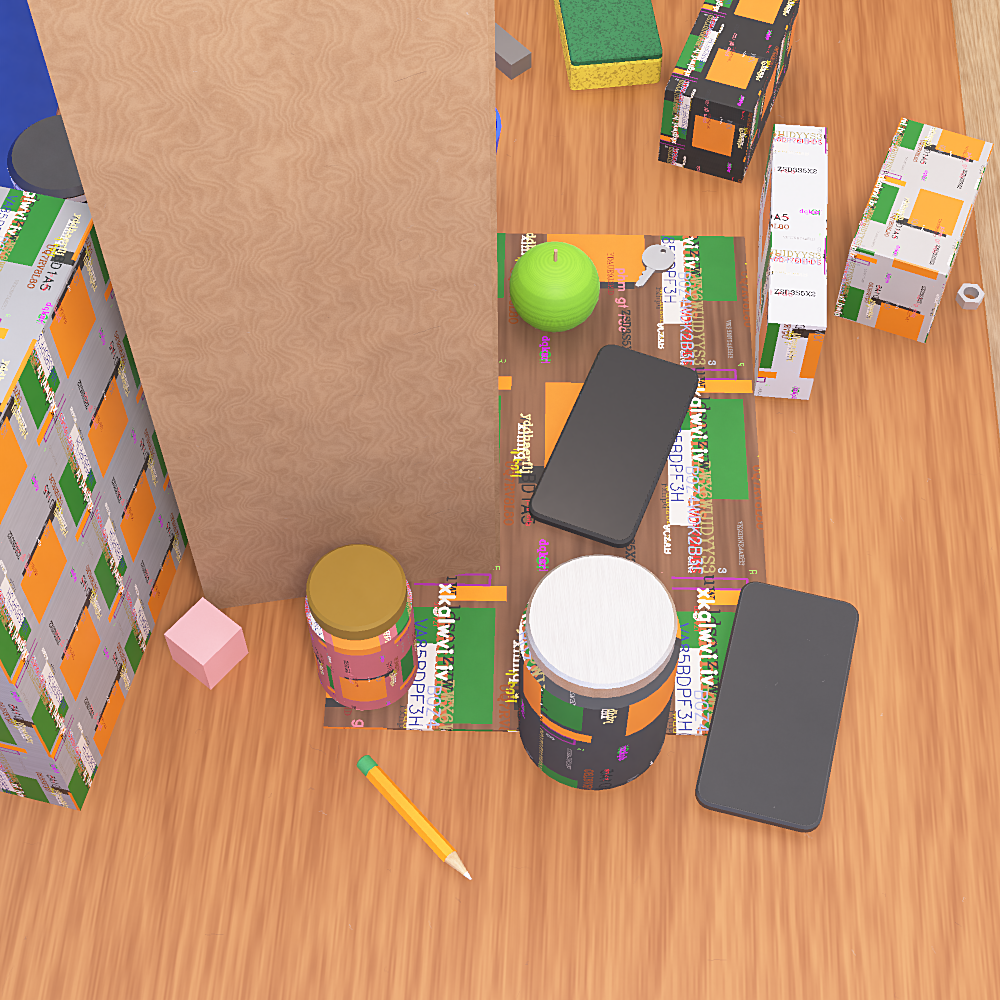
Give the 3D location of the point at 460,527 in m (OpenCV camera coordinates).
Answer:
(-0.024, 0.017, 1.090)

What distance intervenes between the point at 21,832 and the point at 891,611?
54.1 centimetres

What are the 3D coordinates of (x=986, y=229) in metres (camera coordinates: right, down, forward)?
(0.604, -0.336, 2.251)

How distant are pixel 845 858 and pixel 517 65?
25.46 inches

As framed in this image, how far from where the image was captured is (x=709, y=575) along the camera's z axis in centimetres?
113.7

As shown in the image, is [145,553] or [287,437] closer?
[287,437]

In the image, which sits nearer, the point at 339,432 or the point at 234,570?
the point at 339,432

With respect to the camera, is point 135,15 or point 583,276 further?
point 583,276

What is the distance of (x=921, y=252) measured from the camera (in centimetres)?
118.1

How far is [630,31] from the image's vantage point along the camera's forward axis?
1.35 metres

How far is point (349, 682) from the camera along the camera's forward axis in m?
1.05

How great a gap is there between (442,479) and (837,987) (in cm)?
35.9

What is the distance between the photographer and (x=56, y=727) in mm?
990

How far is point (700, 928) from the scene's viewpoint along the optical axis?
3.348 feet

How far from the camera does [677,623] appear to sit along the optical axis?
988 millimetres

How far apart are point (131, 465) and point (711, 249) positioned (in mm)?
466

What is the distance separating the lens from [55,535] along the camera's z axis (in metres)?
0.93
